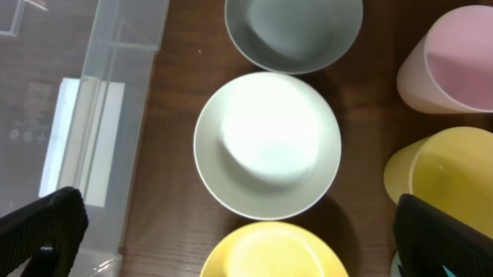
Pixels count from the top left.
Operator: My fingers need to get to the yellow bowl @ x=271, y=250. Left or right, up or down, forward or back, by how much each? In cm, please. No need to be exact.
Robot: right 3 centimeters; down 17 centimeters; forward 13 centimeters
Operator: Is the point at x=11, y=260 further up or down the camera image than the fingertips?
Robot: down
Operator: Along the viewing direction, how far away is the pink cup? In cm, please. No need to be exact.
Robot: 27 centimeters
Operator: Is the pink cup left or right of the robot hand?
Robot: right
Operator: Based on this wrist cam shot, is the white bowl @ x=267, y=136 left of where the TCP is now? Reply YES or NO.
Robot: NO
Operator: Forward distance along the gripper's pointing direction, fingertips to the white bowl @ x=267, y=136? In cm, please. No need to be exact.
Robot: 19 centimeters
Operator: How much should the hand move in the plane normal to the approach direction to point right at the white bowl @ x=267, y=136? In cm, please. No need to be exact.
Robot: right 3 centimeters; down 9 centimeters
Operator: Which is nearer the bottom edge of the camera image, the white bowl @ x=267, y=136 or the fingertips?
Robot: the fingertips
